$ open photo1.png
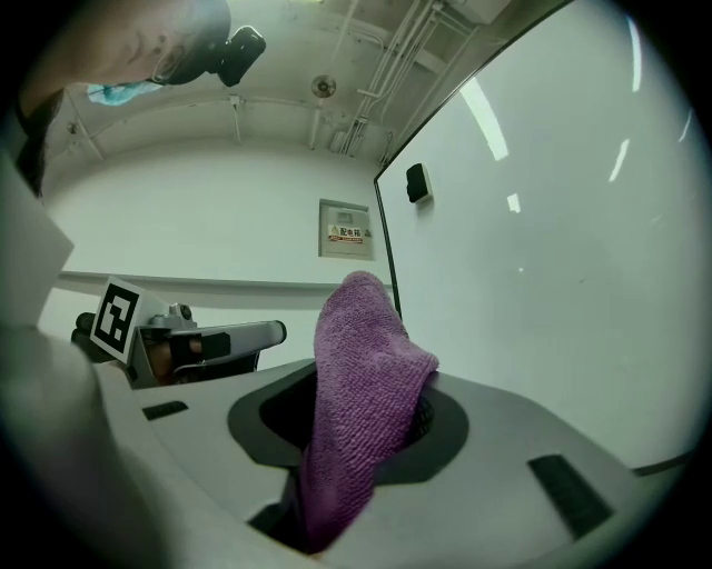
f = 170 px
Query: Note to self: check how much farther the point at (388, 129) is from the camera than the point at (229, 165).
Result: Looks like 0.27 m.
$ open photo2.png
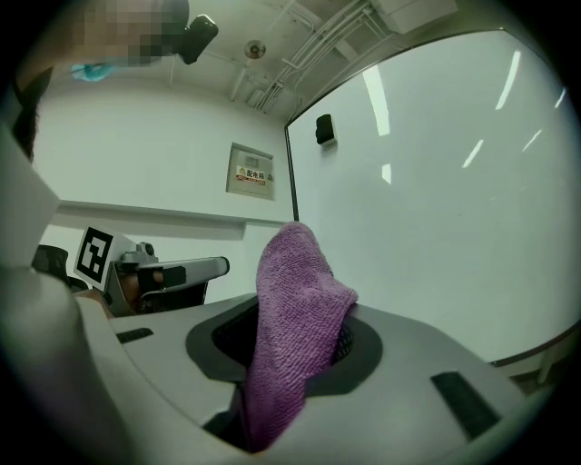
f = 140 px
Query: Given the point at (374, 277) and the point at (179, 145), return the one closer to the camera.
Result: Closer: the point at (374, 277)
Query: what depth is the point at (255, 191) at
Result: Roughly 1.20 m.
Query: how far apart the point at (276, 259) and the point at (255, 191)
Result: 1.20 m
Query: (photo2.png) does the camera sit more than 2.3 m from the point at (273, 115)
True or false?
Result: False
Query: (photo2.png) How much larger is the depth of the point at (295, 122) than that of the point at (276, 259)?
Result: By about 0.43 m.
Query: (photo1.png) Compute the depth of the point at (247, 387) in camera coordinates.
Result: 0.06 m.
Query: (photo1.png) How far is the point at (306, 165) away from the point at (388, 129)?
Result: About 0.98 m, straight-line.
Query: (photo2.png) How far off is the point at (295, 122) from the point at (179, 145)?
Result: The distance is about 0.99 m.
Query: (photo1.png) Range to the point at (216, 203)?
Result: It's 1.03 m away.
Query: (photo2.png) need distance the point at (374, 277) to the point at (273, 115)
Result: Roughly 2.18 m in a straight line.
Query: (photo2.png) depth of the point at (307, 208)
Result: Roughly 0.42 m from the viewpoint.
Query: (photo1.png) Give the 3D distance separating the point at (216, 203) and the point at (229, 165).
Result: Best guess: 0.48 m.
